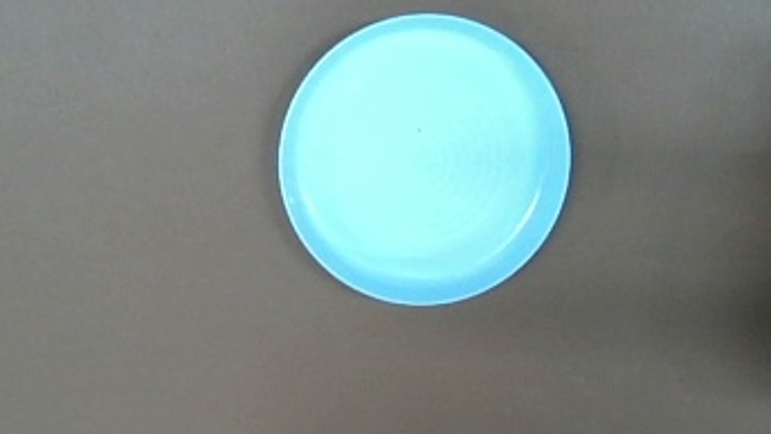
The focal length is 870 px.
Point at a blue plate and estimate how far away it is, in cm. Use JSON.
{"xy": [423, 133], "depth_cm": 56.4}
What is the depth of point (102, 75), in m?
0.565
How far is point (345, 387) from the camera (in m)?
0.612
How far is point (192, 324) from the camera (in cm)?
60.4
